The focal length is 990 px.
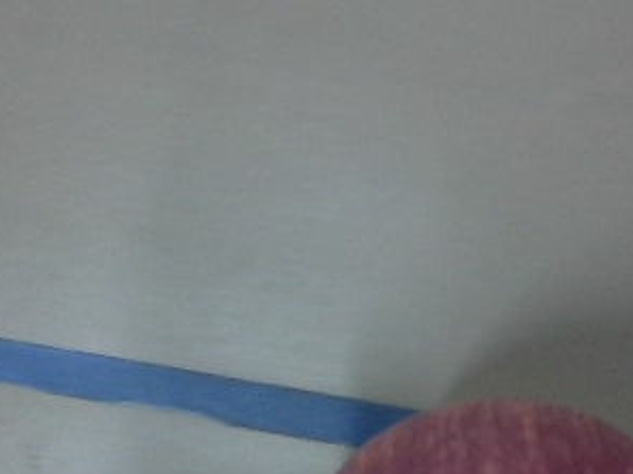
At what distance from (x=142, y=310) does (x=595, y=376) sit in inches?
3.70

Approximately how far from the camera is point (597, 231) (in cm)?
18.8

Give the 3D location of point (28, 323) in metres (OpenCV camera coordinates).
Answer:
(-0.061, 0.019, 0.217)

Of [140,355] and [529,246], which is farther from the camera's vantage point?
[140,355]

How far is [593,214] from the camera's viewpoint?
0.617 ft

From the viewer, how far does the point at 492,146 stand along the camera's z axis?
192 millimetres

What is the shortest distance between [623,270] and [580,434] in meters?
0.063

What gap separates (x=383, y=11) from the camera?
195mm

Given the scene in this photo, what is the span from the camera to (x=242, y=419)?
207 millimetres

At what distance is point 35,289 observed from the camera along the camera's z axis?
216 millimetres

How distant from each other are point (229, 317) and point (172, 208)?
2.5 centimetres

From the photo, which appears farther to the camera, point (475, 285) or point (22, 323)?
point (22, 323)

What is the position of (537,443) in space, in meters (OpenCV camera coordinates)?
(0.029, 0.027, 0.128)

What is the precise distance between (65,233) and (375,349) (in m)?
0.069

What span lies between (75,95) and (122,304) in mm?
44

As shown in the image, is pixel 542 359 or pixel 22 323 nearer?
pixel 542 359

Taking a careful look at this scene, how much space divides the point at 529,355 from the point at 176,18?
0.321 feet

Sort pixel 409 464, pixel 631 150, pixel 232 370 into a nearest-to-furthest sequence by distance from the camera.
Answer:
pixel 409 464 < pixel 631 150 < pixel 232 370

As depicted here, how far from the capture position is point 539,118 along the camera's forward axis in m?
0.189

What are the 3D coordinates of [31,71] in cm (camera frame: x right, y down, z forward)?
(-5.8, -3.4, 21.3)

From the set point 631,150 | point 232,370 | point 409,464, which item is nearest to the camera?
point 409,464

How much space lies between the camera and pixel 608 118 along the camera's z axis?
0.186 meters

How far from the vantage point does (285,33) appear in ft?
0.656
